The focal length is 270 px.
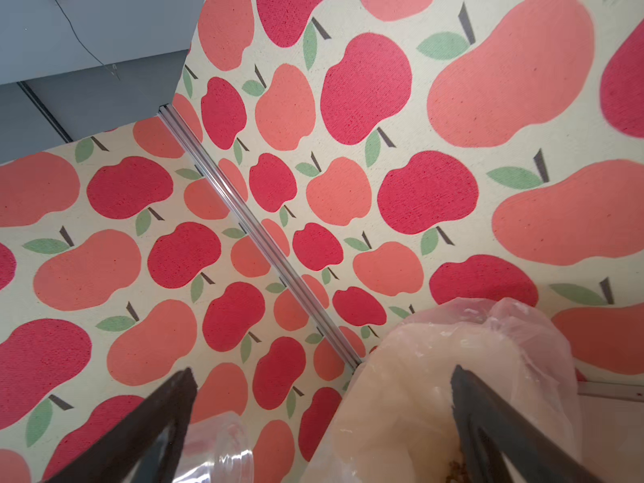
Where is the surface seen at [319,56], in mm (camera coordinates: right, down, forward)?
(-4, -312, 480)

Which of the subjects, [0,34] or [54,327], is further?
[0,34]

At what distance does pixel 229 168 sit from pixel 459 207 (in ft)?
2.063

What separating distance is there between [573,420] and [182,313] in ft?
2.394

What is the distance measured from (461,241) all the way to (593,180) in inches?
7.57

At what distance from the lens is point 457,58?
1.223ft

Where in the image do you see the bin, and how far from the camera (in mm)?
[392,397], 416 mm

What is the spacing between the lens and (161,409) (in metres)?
0.078

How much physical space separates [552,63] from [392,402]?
0.470 m

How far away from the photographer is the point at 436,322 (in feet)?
1.284

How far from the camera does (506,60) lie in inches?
13.63

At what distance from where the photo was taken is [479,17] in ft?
1.113

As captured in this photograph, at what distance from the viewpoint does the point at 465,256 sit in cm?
51.0

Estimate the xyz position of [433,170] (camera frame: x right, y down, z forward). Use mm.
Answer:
(193, -116, 465)

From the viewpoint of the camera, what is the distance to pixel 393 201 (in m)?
0.543

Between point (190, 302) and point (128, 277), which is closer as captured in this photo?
point (128, 277)

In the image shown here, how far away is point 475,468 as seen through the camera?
8.4cm

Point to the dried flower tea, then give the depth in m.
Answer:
[454, 465], 0.438 m

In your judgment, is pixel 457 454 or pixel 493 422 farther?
pixel 457 454
